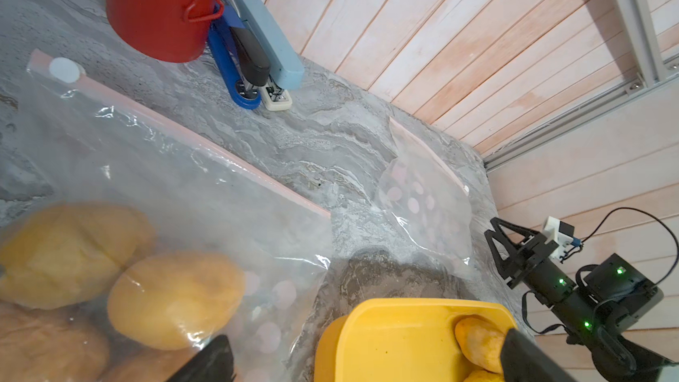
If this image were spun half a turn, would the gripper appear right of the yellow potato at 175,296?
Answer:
no
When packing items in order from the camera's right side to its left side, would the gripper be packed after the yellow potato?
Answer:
no
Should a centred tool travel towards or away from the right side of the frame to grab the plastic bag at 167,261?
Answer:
away from
